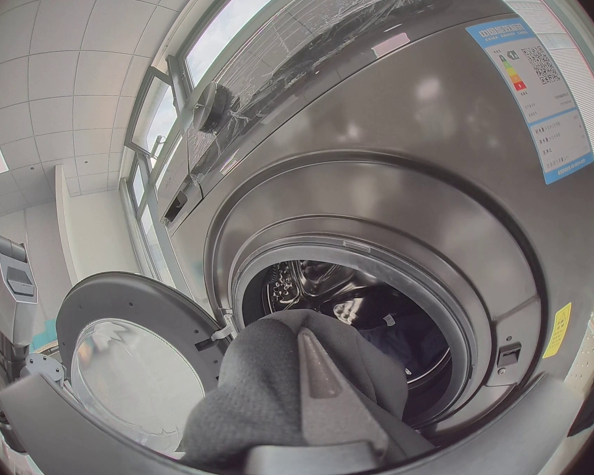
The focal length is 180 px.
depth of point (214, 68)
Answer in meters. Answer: It's roughly 1.060 m from the lens.
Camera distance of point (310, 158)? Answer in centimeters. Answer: Estimated at 13.6 cm.
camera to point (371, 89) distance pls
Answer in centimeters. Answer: It's about 9.4 cm away.
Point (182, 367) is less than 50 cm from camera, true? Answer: Yes.
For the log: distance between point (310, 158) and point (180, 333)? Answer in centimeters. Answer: My estimate is 33.4 cm.
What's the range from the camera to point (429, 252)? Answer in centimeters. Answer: About 11.5 cm.
